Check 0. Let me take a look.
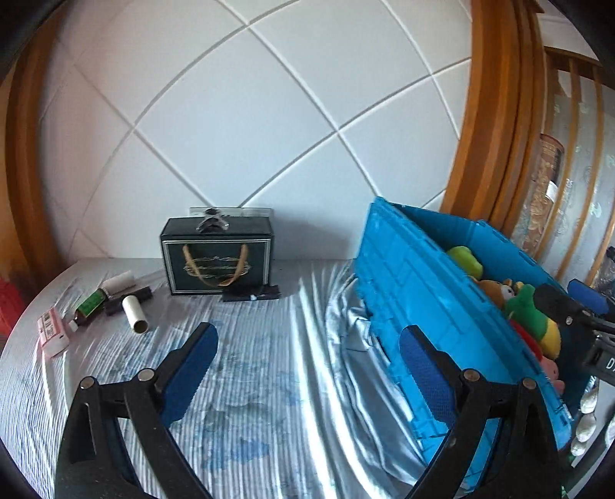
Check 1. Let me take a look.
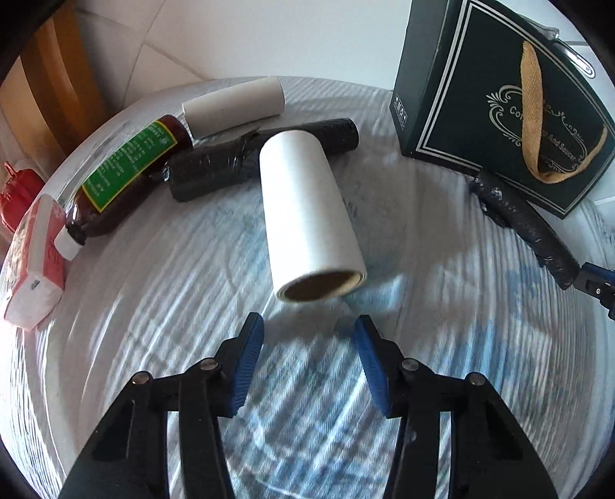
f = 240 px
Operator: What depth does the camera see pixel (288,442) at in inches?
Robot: 4.0 in
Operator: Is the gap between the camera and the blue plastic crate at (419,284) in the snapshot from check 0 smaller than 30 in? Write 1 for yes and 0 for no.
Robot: 1
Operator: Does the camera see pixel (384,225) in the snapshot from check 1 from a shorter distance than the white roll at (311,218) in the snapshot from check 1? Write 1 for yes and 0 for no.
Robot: 0
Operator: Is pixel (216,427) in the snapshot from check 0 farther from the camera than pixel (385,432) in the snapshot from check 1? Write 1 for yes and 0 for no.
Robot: 1
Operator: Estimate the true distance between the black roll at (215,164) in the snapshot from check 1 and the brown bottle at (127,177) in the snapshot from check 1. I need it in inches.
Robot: 3.2 in
